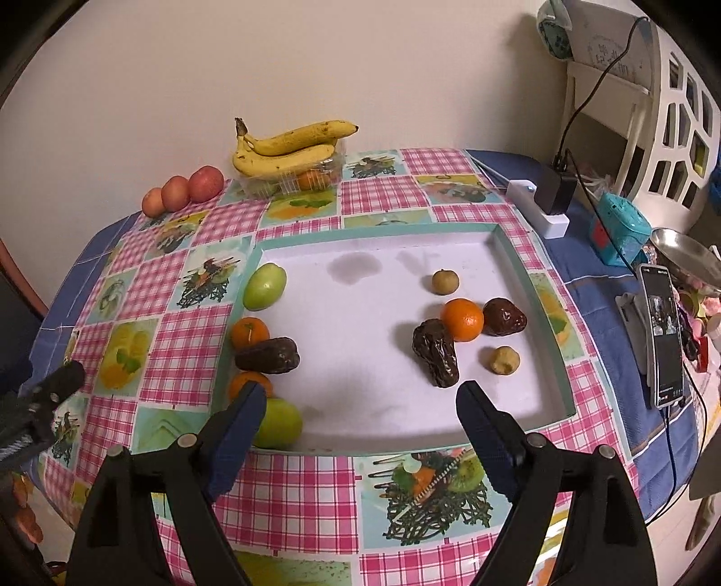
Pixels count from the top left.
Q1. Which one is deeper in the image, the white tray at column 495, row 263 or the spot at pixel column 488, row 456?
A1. The white tray at column 495, row 263.

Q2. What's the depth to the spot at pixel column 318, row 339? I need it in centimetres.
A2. 25.1 cm.

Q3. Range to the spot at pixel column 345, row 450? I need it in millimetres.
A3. 190 mm.

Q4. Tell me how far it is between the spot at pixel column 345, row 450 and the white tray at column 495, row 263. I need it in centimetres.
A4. 24.8 cm.

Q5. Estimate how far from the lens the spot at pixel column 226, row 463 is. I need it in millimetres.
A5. 69 mm.

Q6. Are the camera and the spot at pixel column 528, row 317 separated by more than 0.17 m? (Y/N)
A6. Y.

